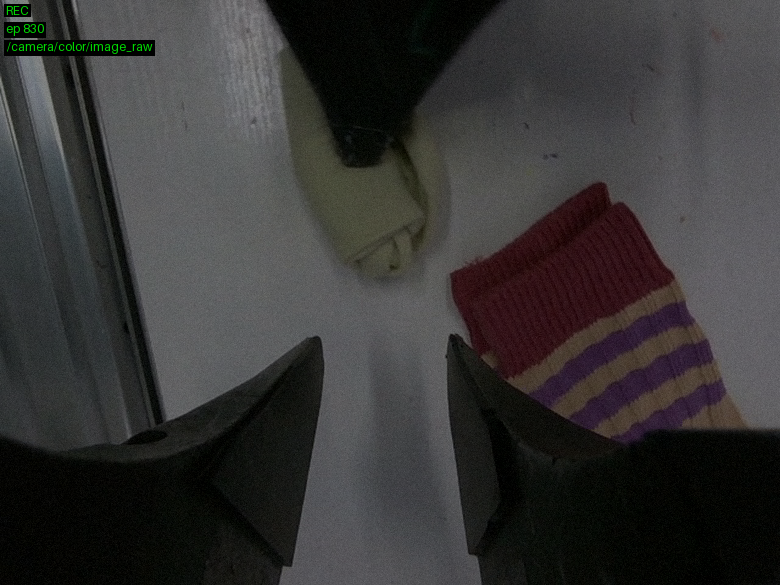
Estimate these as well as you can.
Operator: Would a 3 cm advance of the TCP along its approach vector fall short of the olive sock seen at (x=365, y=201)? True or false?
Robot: True
